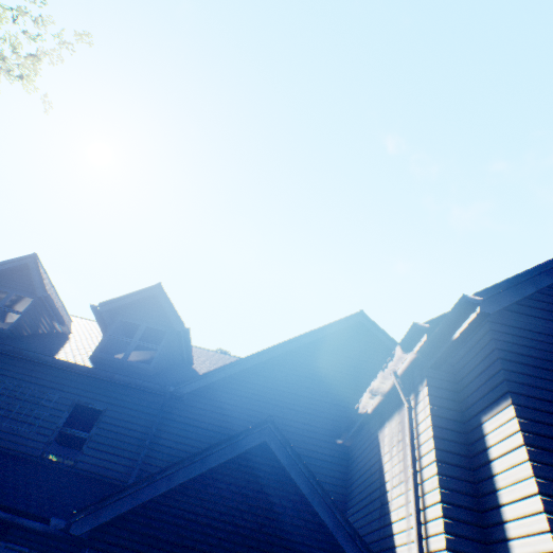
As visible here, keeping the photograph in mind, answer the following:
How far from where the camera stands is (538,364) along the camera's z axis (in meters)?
4.94

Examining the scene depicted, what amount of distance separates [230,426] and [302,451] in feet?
6.97

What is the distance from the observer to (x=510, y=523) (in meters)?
4.11

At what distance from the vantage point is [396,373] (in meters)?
6.50

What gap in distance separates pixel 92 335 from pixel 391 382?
12343 mm

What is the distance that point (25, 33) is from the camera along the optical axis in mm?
15072

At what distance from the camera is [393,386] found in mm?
7113

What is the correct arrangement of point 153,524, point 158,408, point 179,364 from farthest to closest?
point 179,364 → point 158,408 → point 153,524

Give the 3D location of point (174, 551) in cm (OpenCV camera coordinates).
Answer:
(-175, 468, 593)

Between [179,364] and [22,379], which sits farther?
[179,364]

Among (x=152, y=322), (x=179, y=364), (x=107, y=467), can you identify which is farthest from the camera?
(x=179, y=364)

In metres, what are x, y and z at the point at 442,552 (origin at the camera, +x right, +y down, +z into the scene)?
(2.07, 3.44, 4.38)

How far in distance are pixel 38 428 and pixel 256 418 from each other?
5.87 m

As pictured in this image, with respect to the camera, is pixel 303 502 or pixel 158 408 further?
pixel 158 408

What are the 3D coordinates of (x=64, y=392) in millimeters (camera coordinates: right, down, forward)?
(-6154, 3364, 9882)

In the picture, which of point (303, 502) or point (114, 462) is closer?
point (303, 502)

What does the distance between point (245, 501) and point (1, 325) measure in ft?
48.0

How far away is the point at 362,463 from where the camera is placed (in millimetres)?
8260

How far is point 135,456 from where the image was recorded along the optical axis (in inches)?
355

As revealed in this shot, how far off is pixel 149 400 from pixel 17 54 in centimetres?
1453

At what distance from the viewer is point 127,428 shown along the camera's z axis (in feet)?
31.0

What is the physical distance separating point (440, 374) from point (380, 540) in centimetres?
322

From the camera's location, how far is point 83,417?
13.4 m
